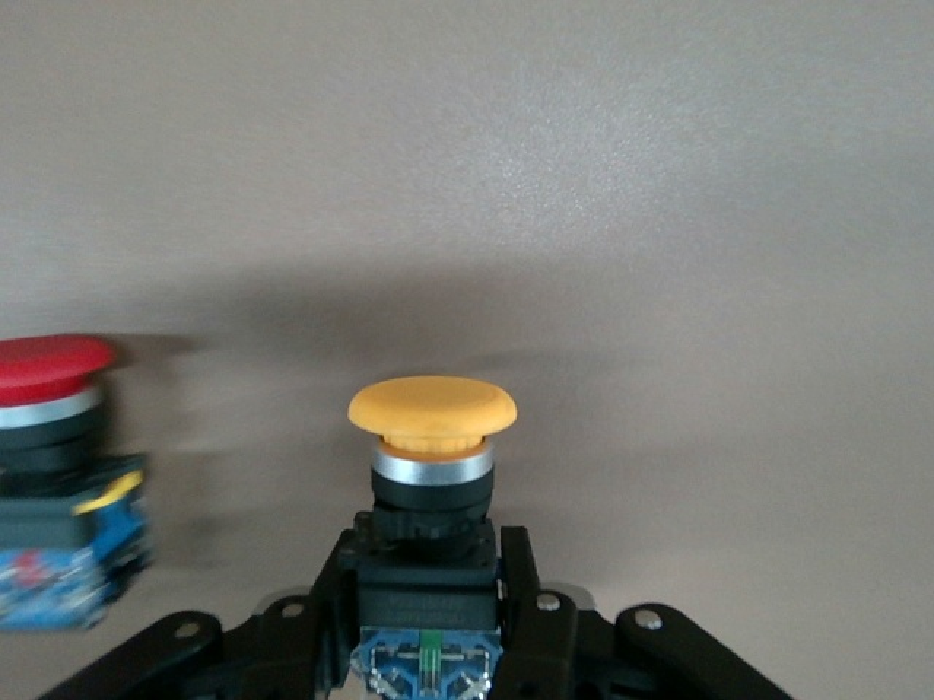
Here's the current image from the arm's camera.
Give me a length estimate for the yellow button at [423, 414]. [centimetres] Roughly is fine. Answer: 4
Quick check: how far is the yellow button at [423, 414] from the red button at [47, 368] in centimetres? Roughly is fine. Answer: 11
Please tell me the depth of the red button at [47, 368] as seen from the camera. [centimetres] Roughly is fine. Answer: 15
